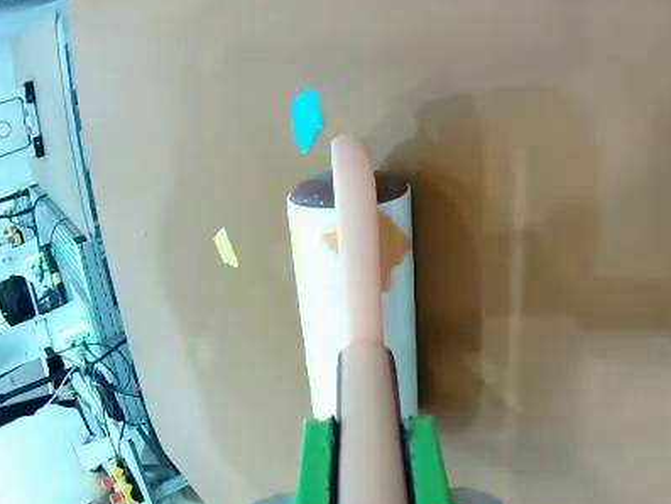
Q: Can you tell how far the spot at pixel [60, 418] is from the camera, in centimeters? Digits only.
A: 295.7
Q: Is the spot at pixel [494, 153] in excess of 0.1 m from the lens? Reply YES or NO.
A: YES
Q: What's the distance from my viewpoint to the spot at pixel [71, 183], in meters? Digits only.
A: 1.555
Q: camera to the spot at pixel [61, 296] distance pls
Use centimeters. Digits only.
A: 207.6
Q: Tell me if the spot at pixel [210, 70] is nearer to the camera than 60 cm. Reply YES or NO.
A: YES
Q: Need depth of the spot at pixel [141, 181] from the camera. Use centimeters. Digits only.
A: 49.1
